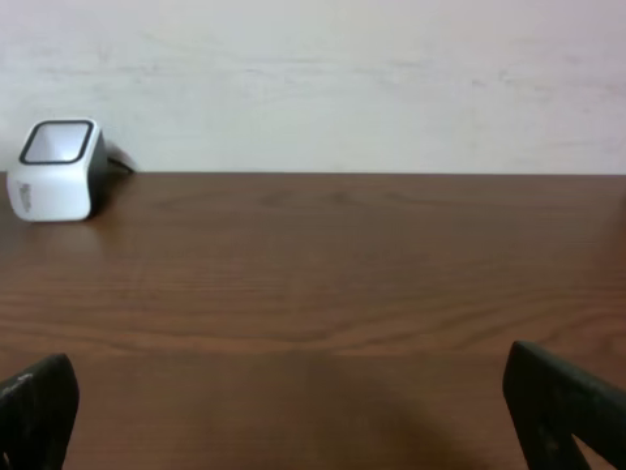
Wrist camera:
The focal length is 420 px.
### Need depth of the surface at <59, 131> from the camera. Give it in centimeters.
48.6cm.

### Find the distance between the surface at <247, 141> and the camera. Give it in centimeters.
58.1cm.

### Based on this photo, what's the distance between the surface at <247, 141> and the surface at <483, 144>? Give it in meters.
0.330m.

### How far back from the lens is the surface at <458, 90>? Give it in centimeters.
56.8cm.

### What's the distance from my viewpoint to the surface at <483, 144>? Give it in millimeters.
611mm.

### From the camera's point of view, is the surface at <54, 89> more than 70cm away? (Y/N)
N.

